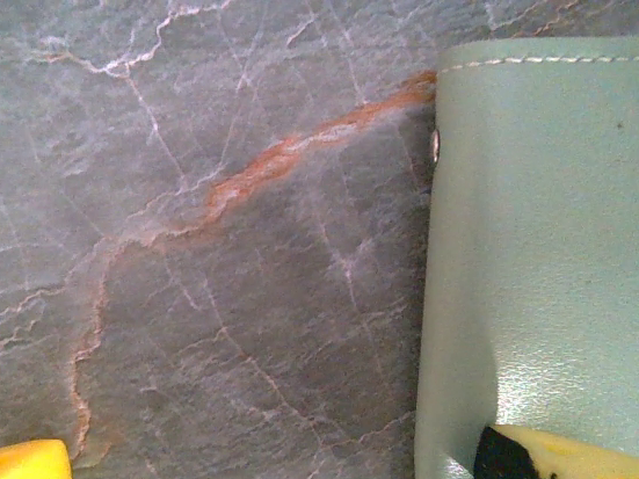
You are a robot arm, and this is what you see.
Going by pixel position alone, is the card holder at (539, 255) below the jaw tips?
No.
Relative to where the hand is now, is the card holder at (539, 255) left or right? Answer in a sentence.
In the photo, the card holder at (539, 255) is found to the right of the gripper.
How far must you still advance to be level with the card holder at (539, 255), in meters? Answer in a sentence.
In the gripper's forward direction, the gap from the tips to the card holder at (539, 255) measures 0.007 m.
